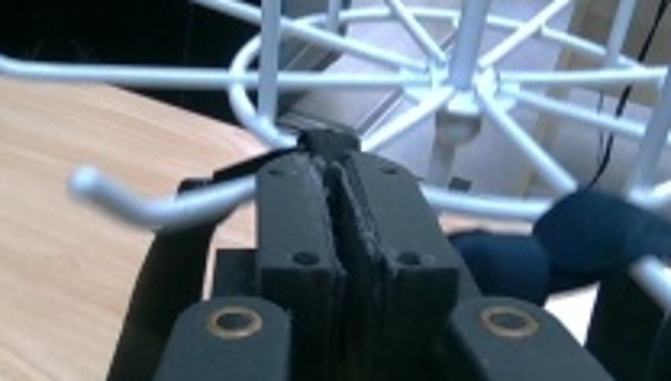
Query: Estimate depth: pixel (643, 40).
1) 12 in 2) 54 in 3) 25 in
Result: 2)
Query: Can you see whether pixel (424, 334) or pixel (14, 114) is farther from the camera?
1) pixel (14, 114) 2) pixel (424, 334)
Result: 1)
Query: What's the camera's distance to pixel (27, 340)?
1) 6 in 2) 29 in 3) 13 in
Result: 3)
